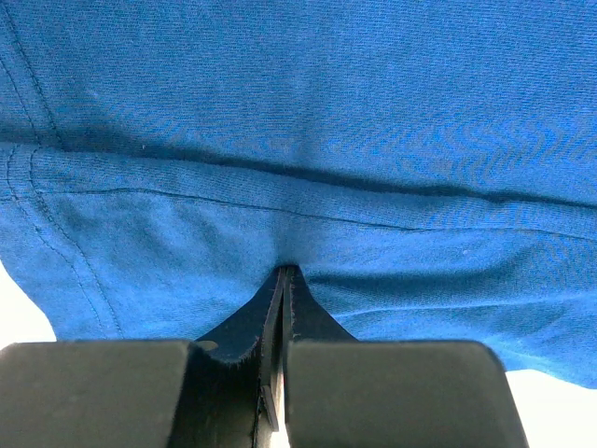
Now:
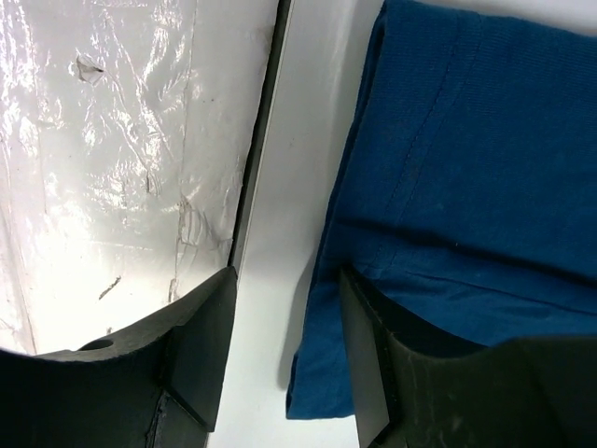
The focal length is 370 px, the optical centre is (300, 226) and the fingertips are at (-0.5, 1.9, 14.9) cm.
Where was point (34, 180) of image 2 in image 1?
out of view
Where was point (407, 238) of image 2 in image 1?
[59, 143]
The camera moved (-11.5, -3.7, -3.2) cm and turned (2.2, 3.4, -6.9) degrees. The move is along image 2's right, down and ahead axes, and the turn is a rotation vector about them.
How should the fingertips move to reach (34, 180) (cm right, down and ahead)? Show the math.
Same point in image 1: out of view, so can't triangulate
Depth ≈ 13.3 cm
Right of the camera = (x - centre x) * depth / focal length = (34 - 300) * 13.3 / 370 = -9.6 cm
Down from the camera = (y - centre y) * depth / focal length = (180 - 226) * 13.3 / 370 = -1.7 cm
Offset = (right, down, depth) - fingertips = (-9.6, -1.7, 13.3) - (-0.5, 1.9, 14.9) = (-9.1, -3.6, -1.6) cm
If I closed now, would that point be between the fingertips? no
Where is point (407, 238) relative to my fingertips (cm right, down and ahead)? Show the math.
Same point in image 1: (59, 143)
Lens distortion: small
With the camera's turn undone = (59, 143) rotated by (-2.2, -3.4, 6.9) degrees = (40, 124)
Shift in x = 40 - 407 = -367 px
Pixels from centre = 40 - 300 = -260 px
Depth = (focal length * move right - pixels from centre * move ahead) / shift = (370 * (-11.5) - (-260) * (-3.2)) / (-367) = (-4255 - 832) / (-367) = -5087 / (-367) = 13.9 cm
Right of the camera = (x - centre x) * depth / focal length = (407 - 300) * 13.9 / 370 = 4.0 cm
Down from the camera = (y - centre y) * depth / focal length = (238 - 226) * 13.9 / 370 = 0.5 cm
Offset = (right, down, depth) - fingertips = (4.0, 0.5, 13.9) - (-0.5, 1.9, 14.9) = (4.5, -1.4, -1.0) cm
If I closed now, would that point be between the fingertips? maybe
